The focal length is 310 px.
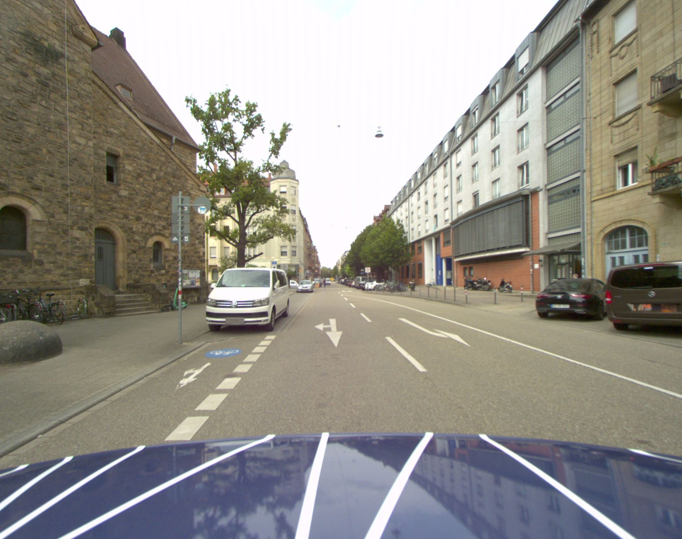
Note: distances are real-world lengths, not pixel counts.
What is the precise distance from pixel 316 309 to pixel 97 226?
1046cm

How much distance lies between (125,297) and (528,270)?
2508 centimetres

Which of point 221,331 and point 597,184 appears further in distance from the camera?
point 597,184

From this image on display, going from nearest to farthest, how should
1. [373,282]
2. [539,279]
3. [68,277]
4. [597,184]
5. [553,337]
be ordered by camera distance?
[553,337], [68,277], [597,184], [539,279], [373,282]

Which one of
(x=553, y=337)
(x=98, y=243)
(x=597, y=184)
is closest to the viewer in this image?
(x=553, y=337)

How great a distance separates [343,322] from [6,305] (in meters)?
9.83

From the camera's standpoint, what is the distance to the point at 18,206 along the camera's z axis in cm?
940

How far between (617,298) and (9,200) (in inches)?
706

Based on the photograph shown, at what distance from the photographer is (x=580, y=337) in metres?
8.78

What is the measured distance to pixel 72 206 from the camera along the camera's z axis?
10785mm

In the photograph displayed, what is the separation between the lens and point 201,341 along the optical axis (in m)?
8.04

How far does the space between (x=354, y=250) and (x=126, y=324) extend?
63805 millimetres

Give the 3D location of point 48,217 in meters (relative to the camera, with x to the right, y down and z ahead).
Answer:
(-10.03, -1.77, 10.09)

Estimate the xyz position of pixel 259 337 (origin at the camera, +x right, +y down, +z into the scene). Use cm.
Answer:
(-235, 196, 864)

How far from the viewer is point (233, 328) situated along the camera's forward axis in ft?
26.6

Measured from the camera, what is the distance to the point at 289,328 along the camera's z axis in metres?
10.3

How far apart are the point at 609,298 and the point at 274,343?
9023 mm

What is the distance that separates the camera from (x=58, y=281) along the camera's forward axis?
1025 cm

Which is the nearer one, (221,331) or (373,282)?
(221,331)

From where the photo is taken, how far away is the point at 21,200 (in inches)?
371

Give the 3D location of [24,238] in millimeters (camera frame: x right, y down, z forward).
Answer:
(-10561, -1032, 9729)

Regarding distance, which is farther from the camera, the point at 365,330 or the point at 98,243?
the point at 98,243

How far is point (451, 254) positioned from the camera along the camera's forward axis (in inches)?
1443
